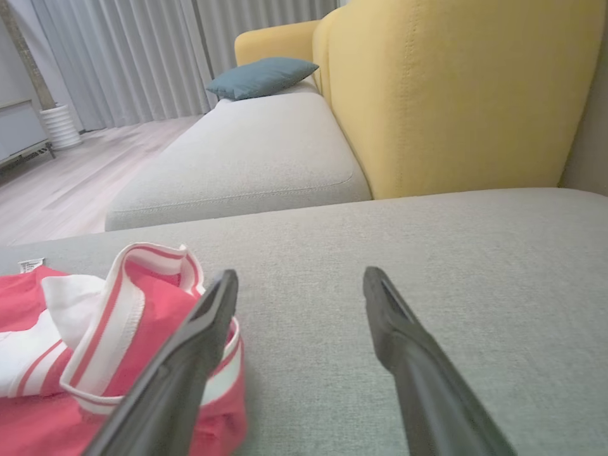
lens-to-garment @ (17, 354) distance ... 198 millimetres
more distant: the blue pillow @ (263, 76) or the surface at (224, 42) ... the surface at (224, 42)
camera range to the surface at (588, 57) ... 448 millimetres
